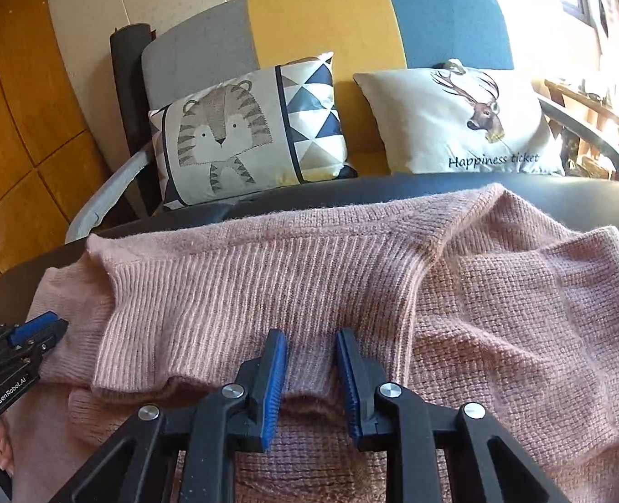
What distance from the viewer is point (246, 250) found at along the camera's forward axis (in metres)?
0.15

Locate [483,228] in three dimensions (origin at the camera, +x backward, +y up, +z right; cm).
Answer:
(-15.0, 1.6, 10.8)

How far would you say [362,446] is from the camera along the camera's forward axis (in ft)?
0.20

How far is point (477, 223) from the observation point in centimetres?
15.1

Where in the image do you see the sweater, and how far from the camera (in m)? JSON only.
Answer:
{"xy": [518, 304], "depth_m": 0.109}

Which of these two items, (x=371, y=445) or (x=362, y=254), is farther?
(x=362, y=254)

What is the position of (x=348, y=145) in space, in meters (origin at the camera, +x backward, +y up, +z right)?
(-0.626, 0.251, 0.091)

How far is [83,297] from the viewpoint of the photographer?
0.17m

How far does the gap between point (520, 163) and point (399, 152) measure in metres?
0.30

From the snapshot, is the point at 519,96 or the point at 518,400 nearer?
the point at 518,400

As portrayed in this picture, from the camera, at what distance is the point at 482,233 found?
5.77 inches

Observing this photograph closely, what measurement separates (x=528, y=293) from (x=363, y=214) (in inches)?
4.09

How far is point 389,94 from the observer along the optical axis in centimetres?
51.2

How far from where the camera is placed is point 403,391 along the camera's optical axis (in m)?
0.07

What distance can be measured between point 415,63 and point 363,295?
2.280ft

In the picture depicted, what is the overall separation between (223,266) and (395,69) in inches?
26.31

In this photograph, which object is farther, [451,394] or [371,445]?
[451,394]

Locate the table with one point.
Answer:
(586, 199)

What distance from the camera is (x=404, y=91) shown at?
1.626ft
